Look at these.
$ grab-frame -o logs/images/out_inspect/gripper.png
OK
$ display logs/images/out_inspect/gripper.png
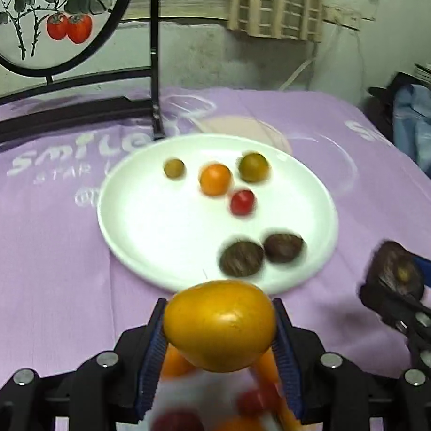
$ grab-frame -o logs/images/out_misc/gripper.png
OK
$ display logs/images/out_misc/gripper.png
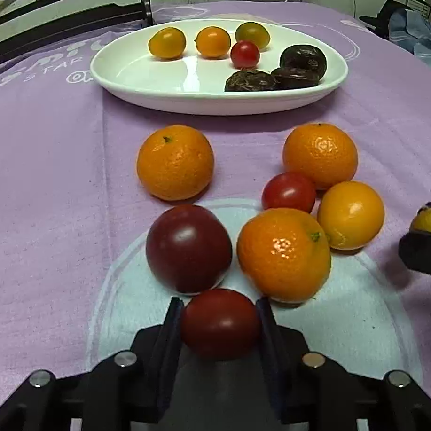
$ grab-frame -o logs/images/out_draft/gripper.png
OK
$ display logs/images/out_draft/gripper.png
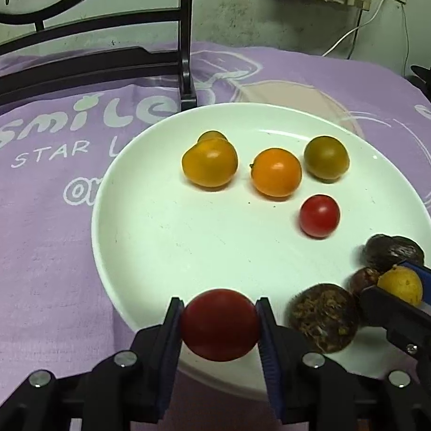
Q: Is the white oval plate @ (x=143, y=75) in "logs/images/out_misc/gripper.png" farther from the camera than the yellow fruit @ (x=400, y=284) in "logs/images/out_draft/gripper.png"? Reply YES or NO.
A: YES.
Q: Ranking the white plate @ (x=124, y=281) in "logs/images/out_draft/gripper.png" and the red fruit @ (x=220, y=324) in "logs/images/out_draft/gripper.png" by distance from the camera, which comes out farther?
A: The white plate.
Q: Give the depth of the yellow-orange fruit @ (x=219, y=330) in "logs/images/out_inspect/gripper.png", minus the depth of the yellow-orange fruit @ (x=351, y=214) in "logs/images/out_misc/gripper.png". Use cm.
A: -3.5 centimetres.
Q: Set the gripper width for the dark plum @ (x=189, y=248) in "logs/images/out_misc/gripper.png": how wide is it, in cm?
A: Around 3.6 centimetres.
